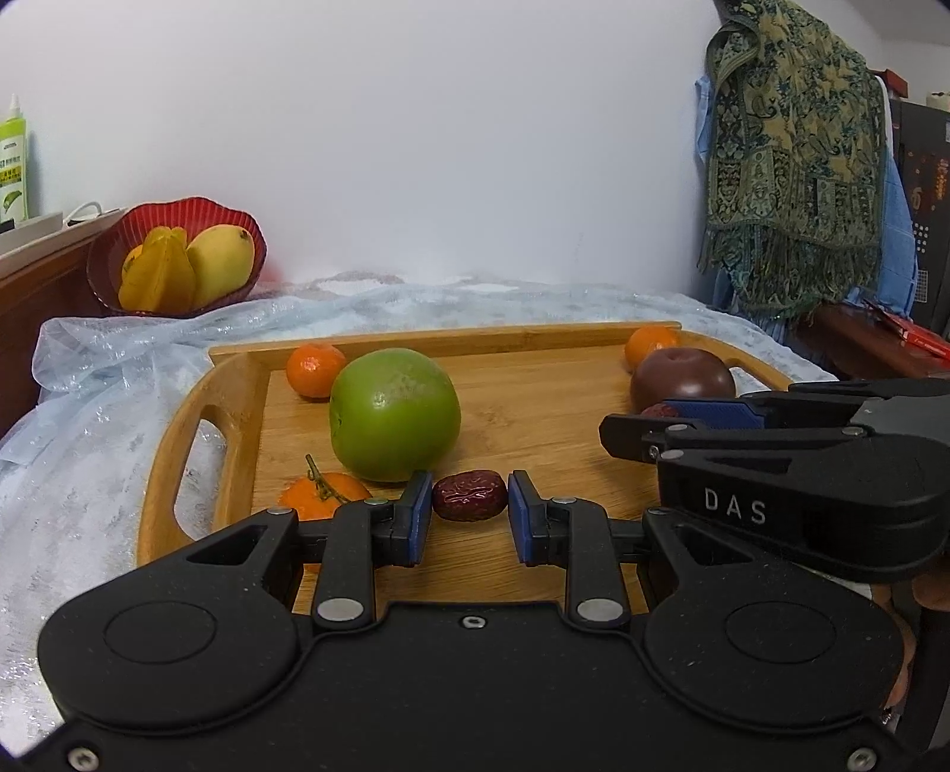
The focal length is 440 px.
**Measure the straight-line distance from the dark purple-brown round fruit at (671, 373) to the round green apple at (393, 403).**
15 centimeters

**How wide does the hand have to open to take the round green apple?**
6 centimeters

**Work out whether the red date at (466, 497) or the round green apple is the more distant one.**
The round green apple

